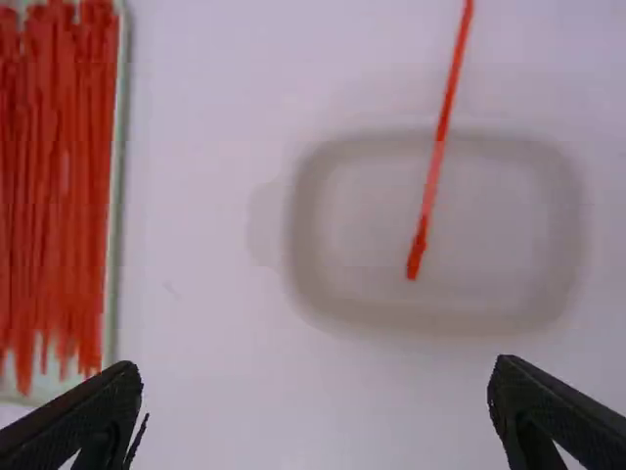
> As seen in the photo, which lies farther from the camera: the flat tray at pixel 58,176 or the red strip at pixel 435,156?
flat tray
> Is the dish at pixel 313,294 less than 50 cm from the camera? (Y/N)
Y
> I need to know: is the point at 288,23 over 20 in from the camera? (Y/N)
N
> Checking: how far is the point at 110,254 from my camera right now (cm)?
33.0
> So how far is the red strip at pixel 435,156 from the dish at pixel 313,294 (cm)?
13.2
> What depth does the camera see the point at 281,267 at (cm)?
26.2
